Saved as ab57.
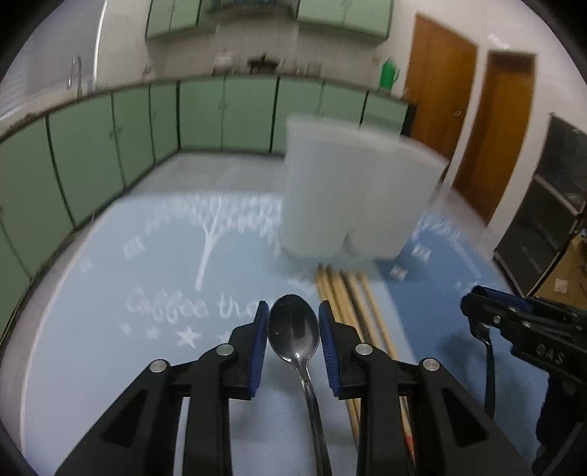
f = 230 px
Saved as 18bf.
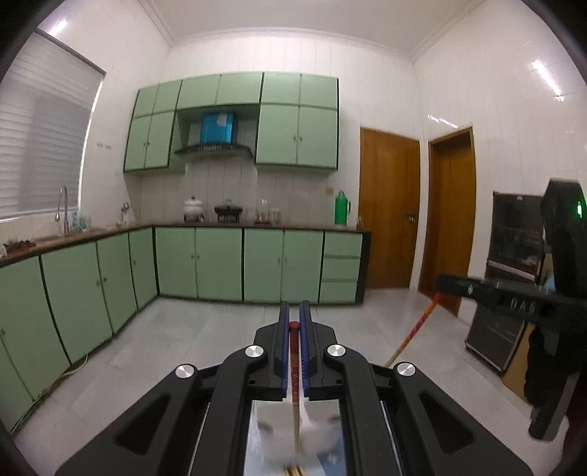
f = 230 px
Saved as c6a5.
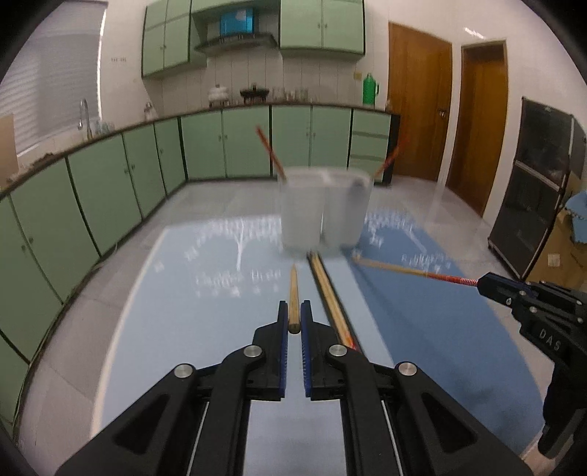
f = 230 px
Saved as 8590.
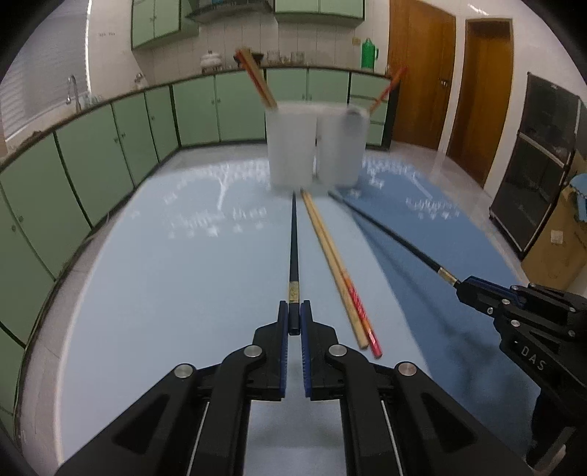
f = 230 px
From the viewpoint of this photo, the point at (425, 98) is 1.894 meters away.
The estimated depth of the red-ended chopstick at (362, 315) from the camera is 0.181 meters.
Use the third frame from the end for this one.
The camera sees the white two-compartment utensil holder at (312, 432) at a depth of 0.272 meters.
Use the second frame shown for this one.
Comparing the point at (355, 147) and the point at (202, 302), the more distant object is the point at (355, 147).
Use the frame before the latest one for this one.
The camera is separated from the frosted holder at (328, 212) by 0.361 meters.
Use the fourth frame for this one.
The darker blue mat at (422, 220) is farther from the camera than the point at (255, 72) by 0.091 meters.
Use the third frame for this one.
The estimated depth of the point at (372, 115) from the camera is 1.689 meters.
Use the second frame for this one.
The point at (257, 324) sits 1.785 meters from the camera.
